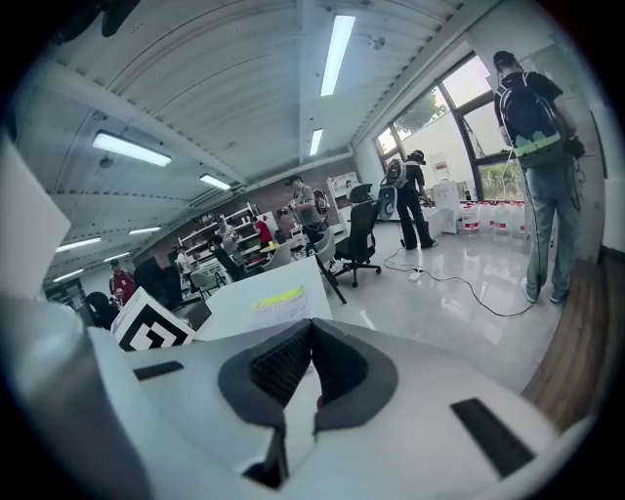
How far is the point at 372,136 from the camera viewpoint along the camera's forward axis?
3.319 meters

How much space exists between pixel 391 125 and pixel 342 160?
1.881m

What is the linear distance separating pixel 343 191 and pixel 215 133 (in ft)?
11.932

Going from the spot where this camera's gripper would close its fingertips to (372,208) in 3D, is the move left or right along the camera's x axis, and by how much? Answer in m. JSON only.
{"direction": "right", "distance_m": 0.596}

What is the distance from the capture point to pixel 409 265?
1.623m

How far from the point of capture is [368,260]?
2050 millimetres

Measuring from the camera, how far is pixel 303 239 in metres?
4.286

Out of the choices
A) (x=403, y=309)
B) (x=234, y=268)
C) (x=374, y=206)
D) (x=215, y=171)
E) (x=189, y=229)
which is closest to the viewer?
(x=403, y=309)

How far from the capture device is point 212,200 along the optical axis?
3.841 m

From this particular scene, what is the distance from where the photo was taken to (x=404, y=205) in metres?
1.833

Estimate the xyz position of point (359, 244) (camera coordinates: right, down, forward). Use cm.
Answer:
(50.6, -3.7, 152.7)

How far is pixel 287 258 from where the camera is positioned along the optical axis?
5.547 feet

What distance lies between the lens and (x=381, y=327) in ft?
3.281

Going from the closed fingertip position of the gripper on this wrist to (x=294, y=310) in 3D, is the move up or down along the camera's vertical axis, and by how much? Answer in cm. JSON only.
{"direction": "down", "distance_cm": 10.6}

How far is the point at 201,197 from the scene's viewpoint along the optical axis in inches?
140.54

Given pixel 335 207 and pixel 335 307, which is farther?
pixel 335 207

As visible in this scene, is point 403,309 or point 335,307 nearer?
point 403,309

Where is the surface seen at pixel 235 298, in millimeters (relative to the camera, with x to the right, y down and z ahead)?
(-317, 208, 552)

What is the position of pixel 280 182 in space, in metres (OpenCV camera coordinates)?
(-0.973, -2.030, 4.250)

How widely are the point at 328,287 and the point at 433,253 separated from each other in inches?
57.51

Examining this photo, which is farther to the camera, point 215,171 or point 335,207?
point 335,207

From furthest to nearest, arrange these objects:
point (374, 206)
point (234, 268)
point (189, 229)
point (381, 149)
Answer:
point (189, 229) > point (381, 149) > point (234, 268) > point (374, 206)

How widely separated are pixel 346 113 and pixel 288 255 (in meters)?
3.256

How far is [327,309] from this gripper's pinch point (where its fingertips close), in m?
0.234

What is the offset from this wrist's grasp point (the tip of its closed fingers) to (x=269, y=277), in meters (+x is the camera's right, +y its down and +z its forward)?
(-0.196, 0.087, 0.561)

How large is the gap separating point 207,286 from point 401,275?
2981mm

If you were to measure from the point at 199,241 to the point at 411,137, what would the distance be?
6.168 m
